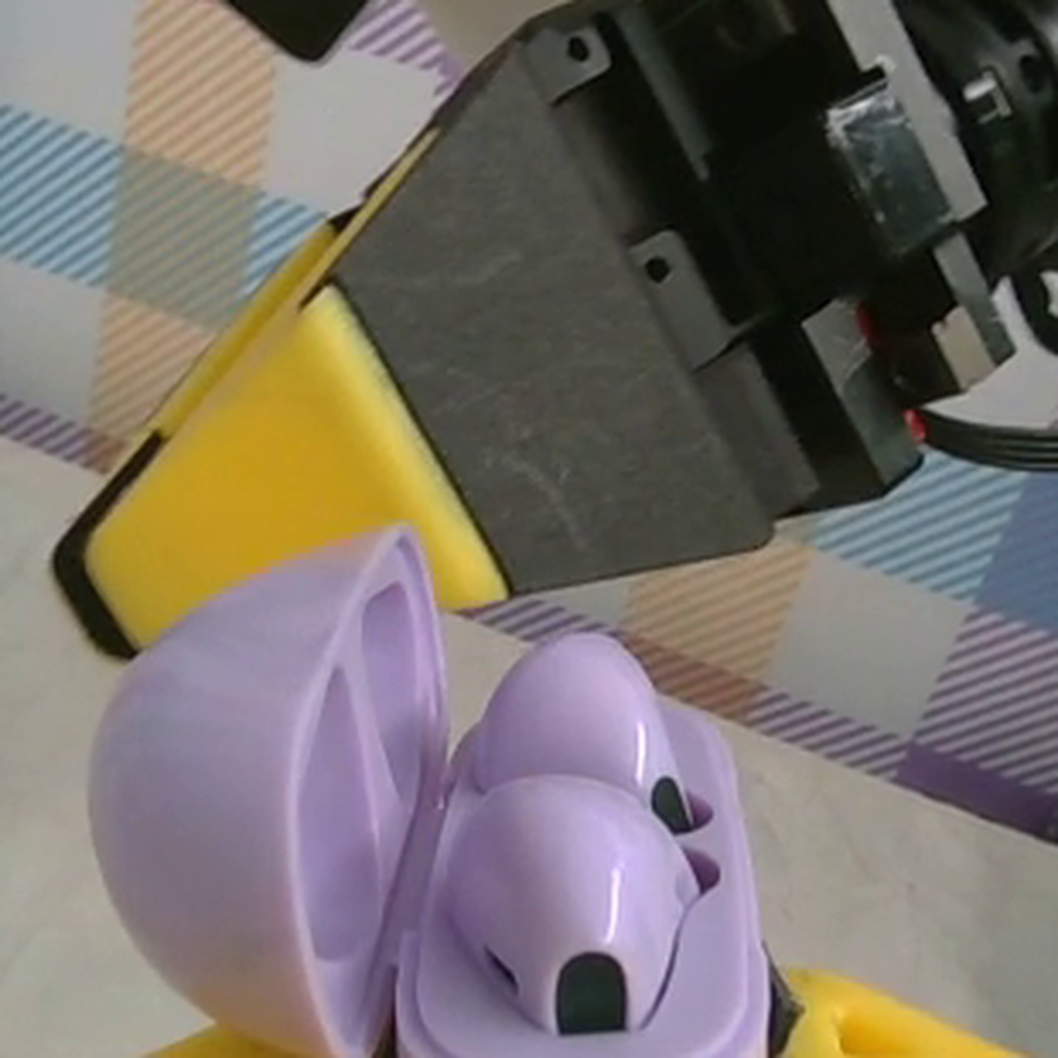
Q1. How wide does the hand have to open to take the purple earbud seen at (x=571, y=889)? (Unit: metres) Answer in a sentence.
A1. In reality, the purple earbud seen at (x=571, y=889) is 0.014 metres wide.

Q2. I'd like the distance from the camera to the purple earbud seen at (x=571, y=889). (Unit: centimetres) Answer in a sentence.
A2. Along the camera's viewing axis, the purple earbud seen at (x=571, y=889) is 7.1 centimetres out.

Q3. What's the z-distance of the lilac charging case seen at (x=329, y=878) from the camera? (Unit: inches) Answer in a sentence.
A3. The lilac charging case seen at (x=329, y=878) appears at a camera distance of 2.9 inches.

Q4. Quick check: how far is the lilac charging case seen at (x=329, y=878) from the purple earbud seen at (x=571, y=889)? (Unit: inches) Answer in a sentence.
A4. distance from the lilac charging case seen at (x=329, y=878) to the purple earbud seen at (x=571, y=889) is roughly 0.5 inches

